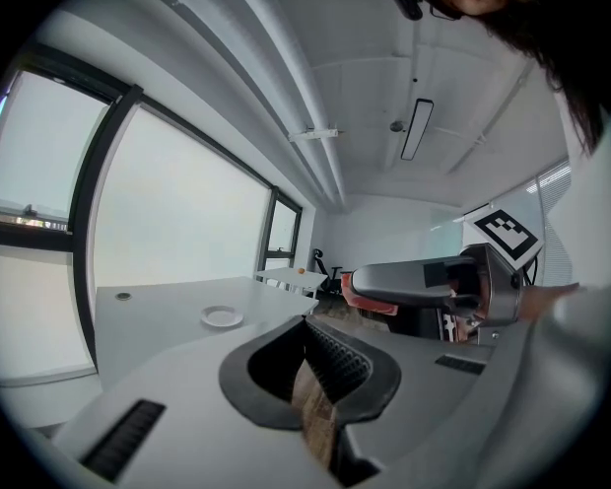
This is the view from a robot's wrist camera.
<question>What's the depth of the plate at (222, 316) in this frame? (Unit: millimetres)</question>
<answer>approx. 492 mm</answer>
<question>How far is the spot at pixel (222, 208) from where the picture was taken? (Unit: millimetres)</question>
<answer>approx. 1200 mm</answer>
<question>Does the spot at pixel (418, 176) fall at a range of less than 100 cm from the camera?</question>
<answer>nope</answer>
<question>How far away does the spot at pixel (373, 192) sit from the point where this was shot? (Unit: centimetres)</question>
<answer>approx. 284.4 cm</answer>
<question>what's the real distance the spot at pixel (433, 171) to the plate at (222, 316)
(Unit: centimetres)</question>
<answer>approx. 375.6 cm</answer>
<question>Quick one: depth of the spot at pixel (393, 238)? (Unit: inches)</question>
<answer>approx. 109.5 in</answer>
